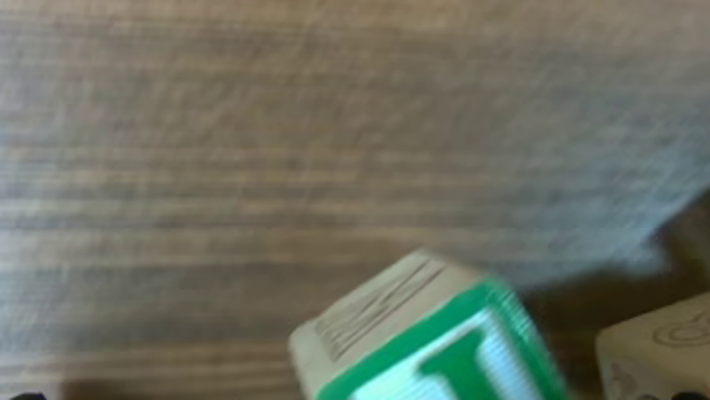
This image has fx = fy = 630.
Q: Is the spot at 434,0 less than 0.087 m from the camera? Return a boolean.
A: false
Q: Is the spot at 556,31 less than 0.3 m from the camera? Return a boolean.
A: true
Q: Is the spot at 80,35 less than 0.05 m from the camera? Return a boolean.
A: false
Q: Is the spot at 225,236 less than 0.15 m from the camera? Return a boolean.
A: true
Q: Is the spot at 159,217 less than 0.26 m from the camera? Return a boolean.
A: true
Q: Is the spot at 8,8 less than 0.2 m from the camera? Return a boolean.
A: true
